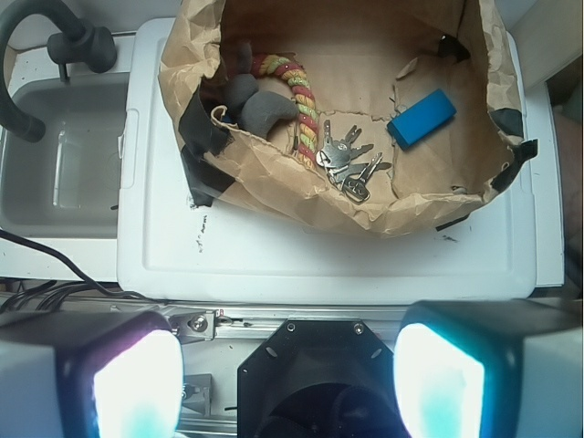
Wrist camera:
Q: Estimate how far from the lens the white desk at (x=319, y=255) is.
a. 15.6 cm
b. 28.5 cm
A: b.
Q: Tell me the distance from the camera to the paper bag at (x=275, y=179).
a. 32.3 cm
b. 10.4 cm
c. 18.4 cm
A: c.
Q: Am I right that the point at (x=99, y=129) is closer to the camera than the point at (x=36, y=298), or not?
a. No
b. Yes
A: a.
